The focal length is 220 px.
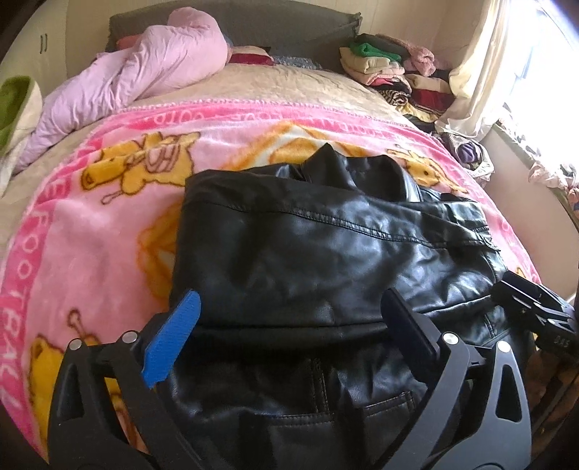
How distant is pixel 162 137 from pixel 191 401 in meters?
0.401

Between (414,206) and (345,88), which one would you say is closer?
(414,206)

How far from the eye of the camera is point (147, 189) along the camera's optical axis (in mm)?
252

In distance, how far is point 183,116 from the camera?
15.76 inches

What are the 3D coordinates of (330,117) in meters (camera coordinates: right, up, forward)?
(0.110, 0.297, 0.529)

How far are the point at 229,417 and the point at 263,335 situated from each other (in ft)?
0.214

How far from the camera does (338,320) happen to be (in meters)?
0.143

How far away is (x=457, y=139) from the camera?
3.791 ft

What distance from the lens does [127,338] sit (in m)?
0.062

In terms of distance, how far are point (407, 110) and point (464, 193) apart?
1205 millimetres

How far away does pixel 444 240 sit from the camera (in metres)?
0.231

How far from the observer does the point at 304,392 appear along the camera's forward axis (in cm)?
12.8

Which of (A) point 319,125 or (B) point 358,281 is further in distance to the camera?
(A) point 319,125

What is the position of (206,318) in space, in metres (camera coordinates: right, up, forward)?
(-0.053, -0.057, 0.128)

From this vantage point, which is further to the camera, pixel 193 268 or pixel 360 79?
pixel 360 79

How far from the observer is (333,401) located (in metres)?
0.122

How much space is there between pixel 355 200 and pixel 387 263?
3.01 inches

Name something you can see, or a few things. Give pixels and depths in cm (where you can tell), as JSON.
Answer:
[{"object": "black leather jacket", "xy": [326, 253], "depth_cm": 18.4}, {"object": "pink quilt", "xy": [145, 72], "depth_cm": 45.8}, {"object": "curtain", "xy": [481, 65]}, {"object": "pink cartoon blanket", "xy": [91, 224]}]
